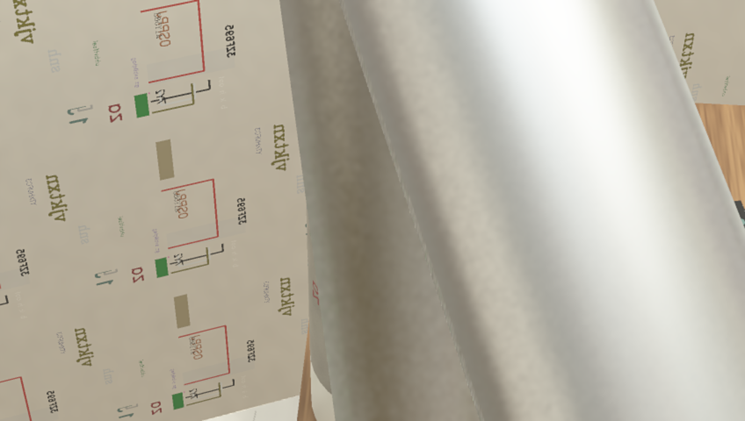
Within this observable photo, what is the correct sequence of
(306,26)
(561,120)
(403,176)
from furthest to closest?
(306,26) → (403,176) → (561,120)

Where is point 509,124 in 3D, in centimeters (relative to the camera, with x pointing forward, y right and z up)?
(35.1, 3.0, 1.9)

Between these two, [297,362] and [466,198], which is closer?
[466,198]

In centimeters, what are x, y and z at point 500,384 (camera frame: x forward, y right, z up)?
(35.1, 2.8, -3.8)

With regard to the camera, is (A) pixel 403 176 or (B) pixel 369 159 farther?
(B) pixel 369 159

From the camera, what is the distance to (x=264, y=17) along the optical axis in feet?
3.719

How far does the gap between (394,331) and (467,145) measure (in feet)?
0.579

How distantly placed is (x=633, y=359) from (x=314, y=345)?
0.505 meters

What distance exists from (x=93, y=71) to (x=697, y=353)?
32.82 inches

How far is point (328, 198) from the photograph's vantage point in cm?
50.2

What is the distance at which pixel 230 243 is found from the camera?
1.283 metres

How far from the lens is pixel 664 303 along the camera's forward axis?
0.337m

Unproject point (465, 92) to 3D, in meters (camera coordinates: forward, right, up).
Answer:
(0.357, 0.021, 0.026)

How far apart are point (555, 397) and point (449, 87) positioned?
0.073 meters

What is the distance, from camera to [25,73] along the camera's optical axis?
43.22 inches

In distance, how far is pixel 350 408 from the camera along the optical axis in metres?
0.561

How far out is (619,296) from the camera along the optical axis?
1.107 feet

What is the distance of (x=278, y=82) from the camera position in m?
1.181

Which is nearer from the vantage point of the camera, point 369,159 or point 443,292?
point 443,292

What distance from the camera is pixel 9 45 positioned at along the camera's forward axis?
107.7 cm

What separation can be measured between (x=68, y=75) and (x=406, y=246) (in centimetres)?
65.9

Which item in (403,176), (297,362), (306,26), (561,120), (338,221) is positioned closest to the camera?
(561,120)
